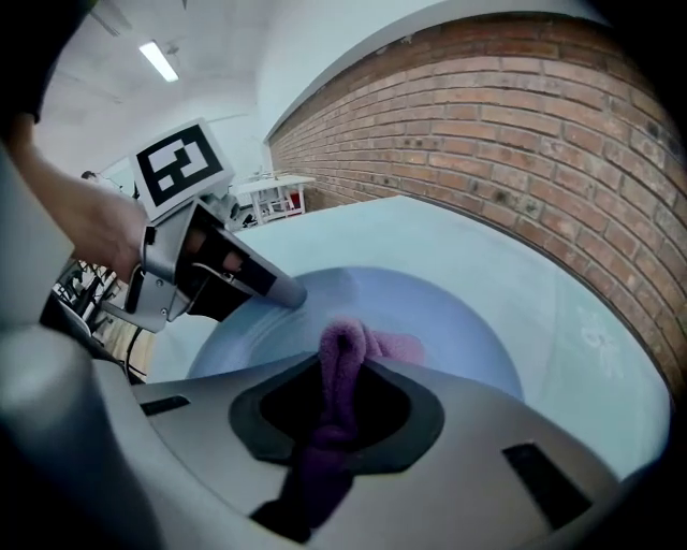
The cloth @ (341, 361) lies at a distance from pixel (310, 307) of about nine centimetres.
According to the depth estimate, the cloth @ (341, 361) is nine centimetres from the camera.
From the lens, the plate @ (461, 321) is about thirteen centimetres away.
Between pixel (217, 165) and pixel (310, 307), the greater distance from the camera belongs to pixel (310, 307).
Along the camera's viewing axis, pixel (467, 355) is eleven centimetres out.
